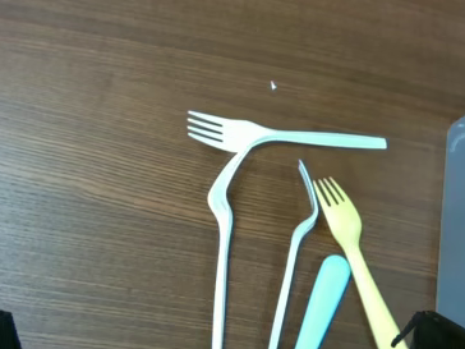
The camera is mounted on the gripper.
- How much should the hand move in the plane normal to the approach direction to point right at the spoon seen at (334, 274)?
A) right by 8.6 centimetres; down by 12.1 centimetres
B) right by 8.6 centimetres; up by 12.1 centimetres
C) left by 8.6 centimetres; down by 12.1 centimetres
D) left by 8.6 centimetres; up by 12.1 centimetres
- A
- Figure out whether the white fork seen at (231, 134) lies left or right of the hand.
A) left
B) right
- B
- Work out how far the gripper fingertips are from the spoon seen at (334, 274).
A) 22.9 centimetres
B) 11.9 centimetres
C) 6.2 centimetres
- A
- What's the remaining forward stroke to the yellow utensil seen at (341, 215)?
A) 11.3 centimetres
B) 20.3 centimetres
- B
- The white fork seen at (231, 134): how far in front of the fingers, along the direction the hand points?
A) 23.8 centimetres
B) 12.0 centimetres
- A
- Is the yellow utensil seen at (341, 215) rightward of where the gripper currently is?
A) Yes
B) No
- A
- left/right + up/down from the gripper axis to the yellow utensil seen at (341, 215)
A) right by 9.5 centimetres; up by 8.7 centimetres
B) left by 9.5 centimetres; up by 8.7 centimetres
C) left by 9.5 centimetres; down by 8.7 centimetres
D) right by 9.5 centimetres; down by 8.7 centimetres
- D
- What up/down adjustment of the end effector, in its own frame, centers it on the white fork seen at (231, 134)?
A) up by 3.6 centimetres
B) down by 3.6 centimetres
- B
